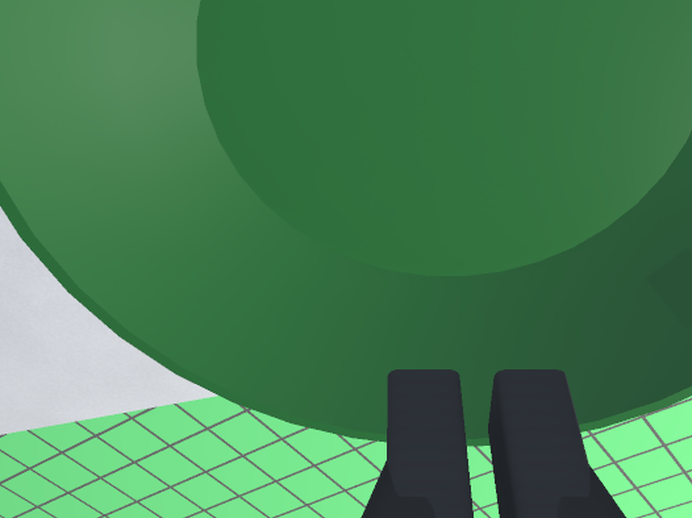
Of the plate located at (421, 128) and the surface at (222, 463), the camera is closer to the plate located at (421, 128).
In this image, the depth of the surface at (126, 193) is roughly 154 millimeters.
The picture puts the surface at (587, 142) at a depth of 148 millimeters.
The distance separating the surface at (587, 142) and the plate located at (421, 128) is roughly 33 millimeters.
Comparing how far the surface at (628, 487) and the surface at (169, 218) are from the camera, the nearer is the surface at (169, 218).
The estimated distance from the surface at (126, 193) to the surface at (157, 199) is 6 millimeters.
The distance from the camera to the surface at (157, 199) is 157 millimeters.
